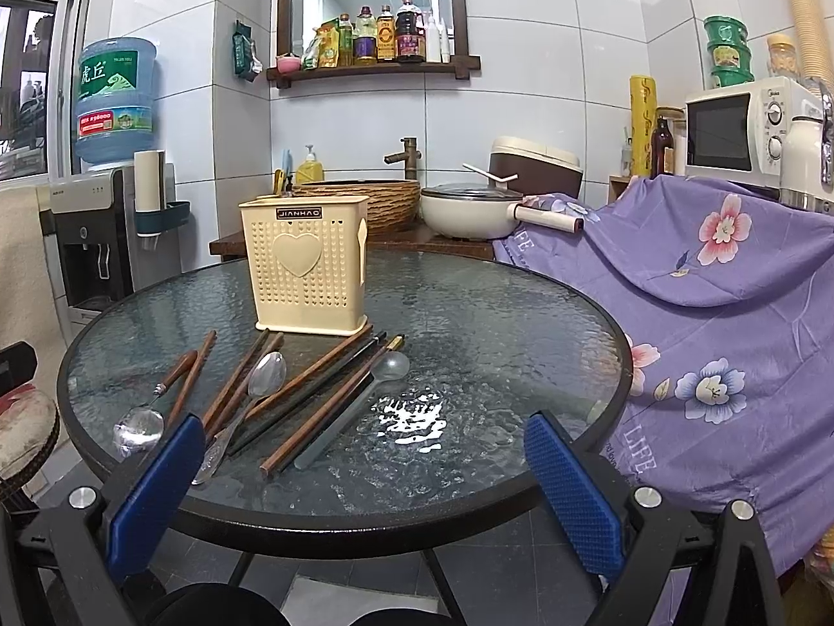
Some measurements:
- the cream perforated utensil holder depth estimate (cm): 43.3
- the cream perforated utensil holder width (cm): 13.7
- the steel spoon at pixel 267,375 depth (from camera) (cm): 34.1
